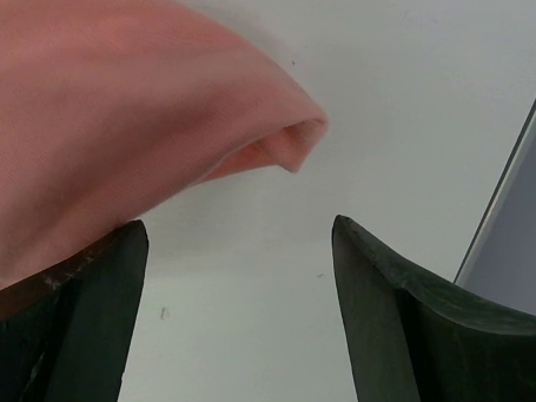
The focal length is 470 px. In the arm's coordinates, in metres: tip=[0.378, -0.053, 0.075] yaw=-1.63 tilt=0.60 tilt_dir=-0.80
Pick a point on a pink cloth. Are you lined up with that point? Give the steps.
Pink cloth: pixel (55, 97)
Going straight down, the gripper lands at: (195, 172)
Offset right in the image ≈ -0.045 m
Offset up in the image ≈ 0.040 m
Image right, in the arm's axes = (cos(yaw), sin(yaw)) = (cos(-1.63), sin(-1.63)) = (-0.059, -0.998)
Image up, in the arm's axes = (-sin(yaw), cos(yaw)) = (0.998, -0.059)
Move = offset right · image right + offset up · image up = -0.045 · (-0.059, -0.998) + 0.040 · (0.998, -0.059) = (0.043, 0.043) m
Target = tip + move = (0.378, -0.053) + (0.043, 0.043) = (0.421, -0.010) m
Length of the move = √(0.043² + 0.043²) = 0.061 m
Lined up (within 0.02 m)? 0.061 ≥ 0.02, so no
